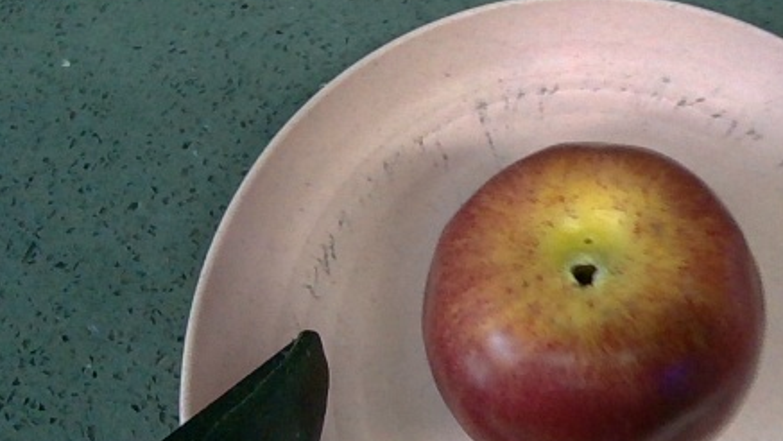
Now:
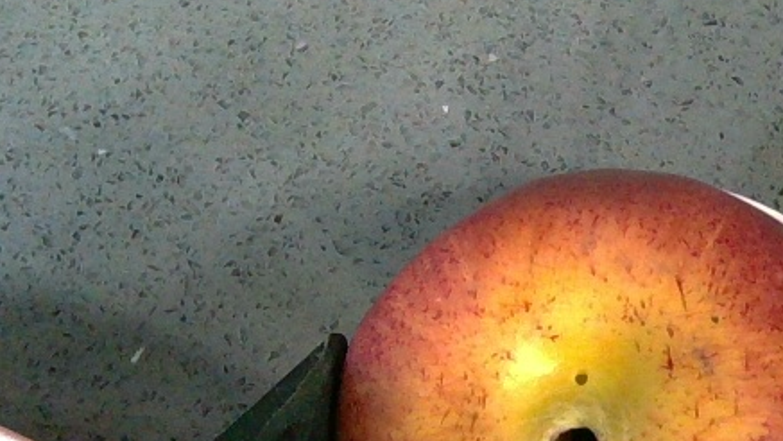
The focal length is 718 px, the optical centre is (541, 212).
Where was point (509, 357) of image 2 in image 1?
moved
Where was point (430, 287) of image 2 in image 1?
moved
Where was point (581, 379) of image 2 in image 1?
moved
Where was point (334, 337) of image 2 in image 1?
on the gripper
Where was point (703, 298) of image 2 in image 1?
moved
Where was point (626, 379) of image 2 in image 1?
moved
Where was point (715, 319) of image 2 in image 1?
moved
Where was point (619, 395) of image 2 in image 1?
moved
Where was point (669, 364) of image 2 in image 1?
moved
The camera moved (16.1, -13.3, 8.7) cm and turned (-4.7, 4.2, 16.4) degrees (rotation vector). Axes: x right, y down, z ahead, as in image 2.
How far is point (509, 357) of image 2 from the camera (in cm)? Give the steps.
In image 1: it moved, so can't triangulate
Depth by eye ≈ 7.9 cm
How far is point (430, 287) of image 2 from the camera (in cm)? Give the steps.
In image 1: it moved, so can't triangulate
Depth by eye ≈ 8.6 cm
